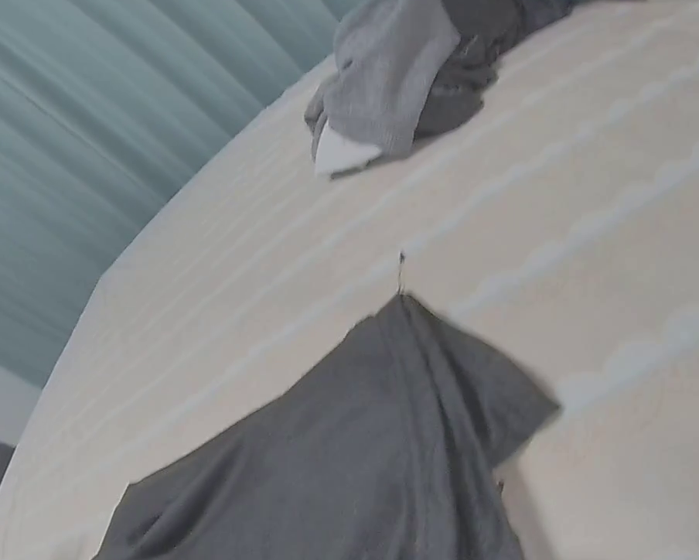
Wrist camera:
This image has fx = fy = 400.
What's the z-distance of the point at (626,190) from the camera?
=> about 0.200 m
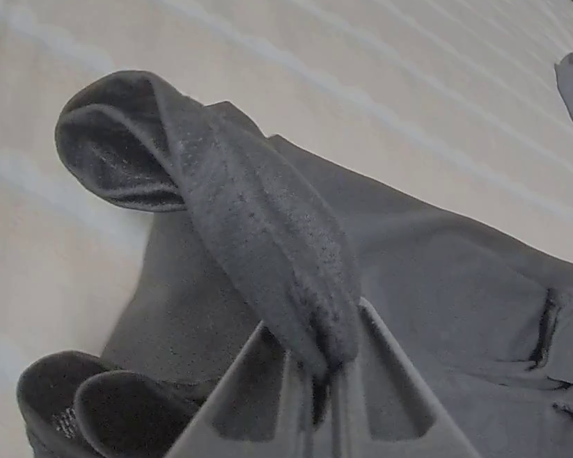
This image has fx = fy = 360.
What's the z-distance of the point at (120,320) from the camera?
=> about 0.156 m
